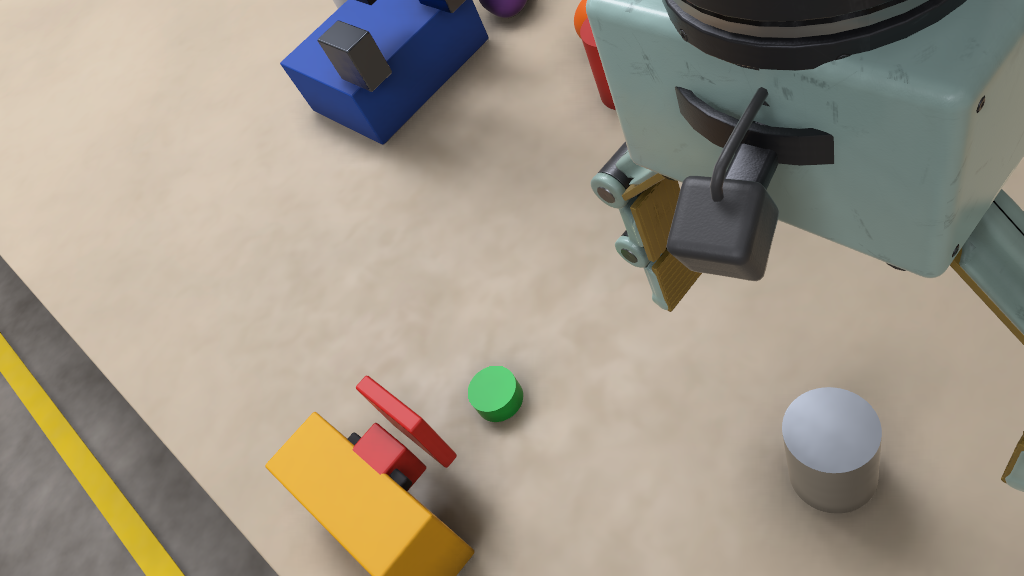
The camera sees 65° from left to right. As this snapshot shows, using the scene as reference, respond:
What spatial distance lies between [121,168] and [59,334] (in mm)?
1526

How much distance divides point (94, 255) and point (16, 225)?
0.549 feet

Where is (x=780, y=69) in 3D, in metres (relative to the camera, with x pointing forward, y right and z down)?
(0.212, 0.070, -0.057)

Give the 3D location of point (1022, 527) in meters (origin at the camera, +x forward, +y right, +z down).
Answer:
(0.454, 0.286, 0.134)

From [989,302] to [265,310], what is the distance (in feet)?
2.026

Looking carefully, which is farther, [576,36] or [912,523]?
[576,36]

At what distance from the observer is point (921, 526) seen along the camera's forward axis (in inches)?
18.53

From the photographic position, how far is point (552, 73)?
806 millimetres

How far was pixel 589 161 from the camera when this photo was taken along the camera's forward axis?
2.367 ft

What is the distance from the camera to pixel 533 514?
1.813ft

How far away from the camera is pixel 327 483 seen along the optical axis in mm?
531

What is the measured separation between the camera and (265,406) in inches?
26.95

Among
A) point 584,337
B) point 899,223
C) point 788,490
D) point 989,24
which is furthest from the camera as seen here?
point 584,337

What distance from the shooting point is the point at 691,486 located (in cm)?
52.8

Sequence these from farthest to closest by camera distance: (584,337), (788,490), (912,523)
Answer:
(584,337)
(788,490)
(912,523)

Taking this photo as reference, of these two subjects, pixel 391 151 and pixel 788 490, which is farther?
pixel 391 151

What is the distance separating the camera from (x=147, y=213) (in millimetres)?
897

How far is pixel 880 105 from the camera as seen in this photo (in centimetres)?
20.2

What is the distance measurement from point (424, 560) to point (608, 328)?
0.219m

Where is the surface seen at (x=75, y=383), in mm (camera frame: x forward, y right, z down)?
(2109, -1138, 249)

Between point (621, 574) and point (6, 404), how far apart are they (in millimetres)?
2170

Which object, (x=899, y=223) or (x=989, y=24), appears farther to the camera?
(x=899, y=223)

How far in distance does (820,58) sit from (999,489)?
1.234ft
